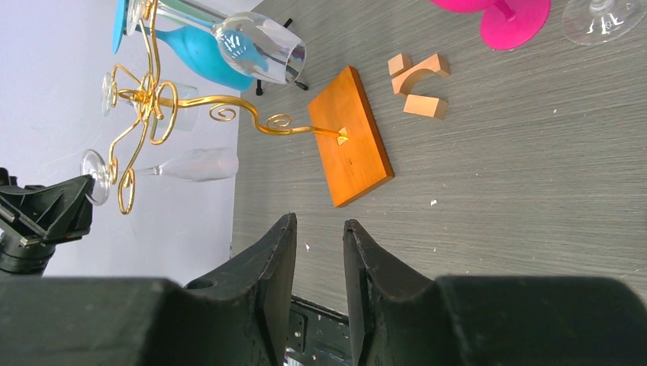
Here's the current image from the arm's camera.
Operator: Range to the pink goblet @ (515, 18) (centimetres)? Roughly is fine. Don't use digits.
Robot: Thirty-eight centimetres.
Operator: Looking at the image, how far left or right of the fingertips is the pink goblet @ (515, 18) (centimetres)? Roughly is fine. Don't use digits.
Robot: Right by twenty-two centimetres.
